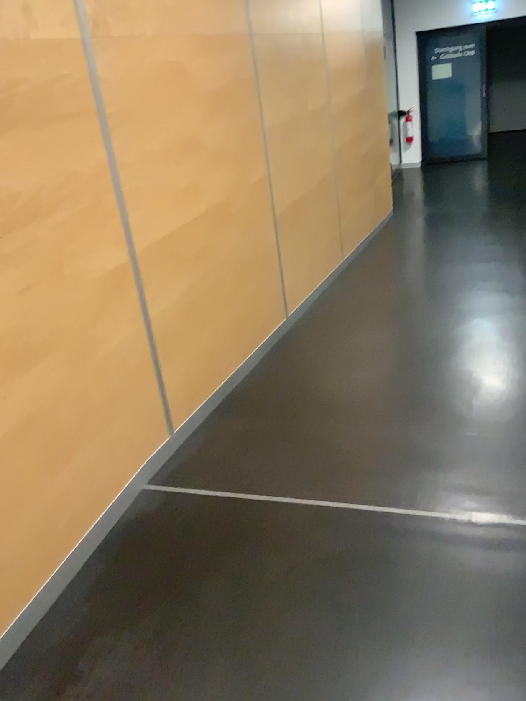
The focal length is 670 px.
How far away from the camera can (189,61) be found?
112 inches

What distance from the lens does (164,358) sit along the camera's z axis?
269 cm

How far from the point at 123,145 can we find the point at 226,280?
41.8 inches

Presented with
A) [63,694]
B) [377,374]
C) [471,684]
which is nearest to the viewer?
[471,684]

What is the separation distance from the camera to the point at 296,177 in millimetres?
4334

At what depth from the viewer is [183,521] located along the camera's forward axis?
2301 millimetres

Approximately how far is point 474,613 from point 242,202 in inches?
91.9

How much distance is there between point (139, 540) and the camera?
2237 mm

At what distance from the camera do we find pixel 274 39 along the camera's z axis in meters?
3.94

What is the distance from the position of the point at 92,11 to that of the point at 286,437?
5.66ft

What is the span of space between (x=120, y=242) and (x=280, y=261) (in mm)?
1825

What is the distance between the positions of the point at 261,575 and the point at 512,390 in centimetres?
154

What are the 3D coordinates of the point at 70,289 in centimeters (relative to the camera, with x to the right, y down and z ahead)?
(-61, -19, 209)

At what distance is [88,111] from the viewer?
2.15 meters

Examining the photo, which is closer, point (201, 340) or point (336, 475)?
point (336, 475)

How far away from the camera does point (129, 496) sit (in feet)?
7.97

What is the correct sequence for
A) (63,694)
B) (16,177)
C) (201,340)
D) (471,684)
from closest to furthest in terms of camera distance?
(471,684) < (63,694) < (16,177) < (201,340)

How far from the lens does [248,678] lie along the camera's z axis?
5.51 ft

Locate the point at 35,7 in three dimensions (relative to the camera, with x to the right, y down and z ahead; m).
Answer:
(-0.66, -0.99, 1.89)

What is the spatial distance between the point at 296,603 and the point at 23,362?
3.35ft

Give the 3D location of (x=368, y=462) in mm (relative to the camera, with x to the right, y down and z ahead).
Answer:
(393, 417, 2504)

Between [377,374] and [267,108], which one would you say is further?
[267,108]

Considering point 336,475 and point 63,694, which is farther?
point 336,475
